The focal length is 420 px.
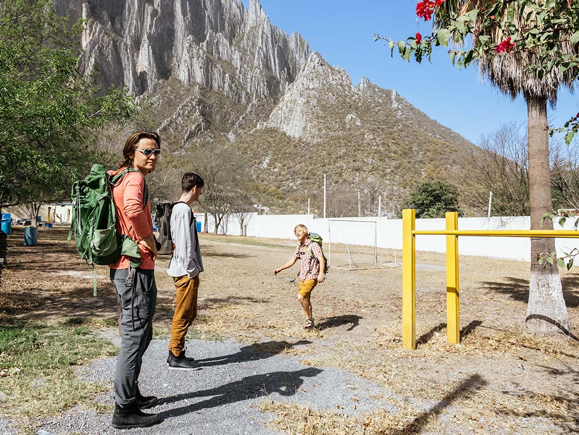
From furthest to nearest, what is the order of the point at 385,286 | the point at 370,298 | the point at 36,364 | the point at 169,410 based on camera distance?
the point at 385,286 → the point at 370,298 → the point at 36,364 → the point at 169,410

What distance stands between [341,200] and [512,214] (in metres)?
23.1

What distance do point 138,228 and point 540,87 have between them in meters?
6.52

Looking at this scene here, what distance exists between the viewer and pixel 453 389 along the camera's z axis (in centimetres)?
390

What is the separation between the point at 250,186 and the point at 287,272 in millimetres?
31516

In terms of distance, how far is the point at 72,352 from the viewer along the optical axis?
177 inches

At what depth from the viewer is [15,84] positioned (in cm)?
951

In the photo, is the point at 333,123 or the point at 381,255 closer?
the point at 381,255

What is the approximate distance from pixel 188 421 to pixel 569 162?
2444 centimetres

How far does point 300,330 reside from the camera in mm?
6083

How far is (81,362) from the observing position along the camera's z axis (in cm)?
425

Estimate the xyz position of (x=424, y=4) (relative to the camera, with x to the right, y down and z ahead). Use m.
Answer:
(0.69, -1.08, 2.17)

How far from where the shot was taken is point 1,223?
25436 millimetres

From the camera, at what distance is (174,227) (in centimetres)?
422

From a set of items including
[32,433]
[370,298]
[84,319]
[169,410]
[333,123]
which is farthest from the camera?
[333,123]

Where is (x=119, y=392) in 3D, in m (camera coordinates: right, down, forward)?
(-1.18, 1.21, 2.91)

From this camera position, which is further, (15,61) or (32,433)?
(15,61)

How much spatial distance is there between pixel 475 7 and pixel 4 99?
7.93m

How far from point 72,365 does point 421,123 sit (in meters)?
67.2

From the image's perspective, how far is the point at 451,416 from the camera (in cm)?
330

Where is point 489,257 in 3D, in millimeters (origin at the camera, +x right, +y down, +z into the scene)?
(9372, 1873, 20069)

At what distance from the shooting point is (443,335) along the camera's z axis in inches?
235

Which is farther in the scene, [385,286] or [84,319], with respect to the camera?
[385,286]
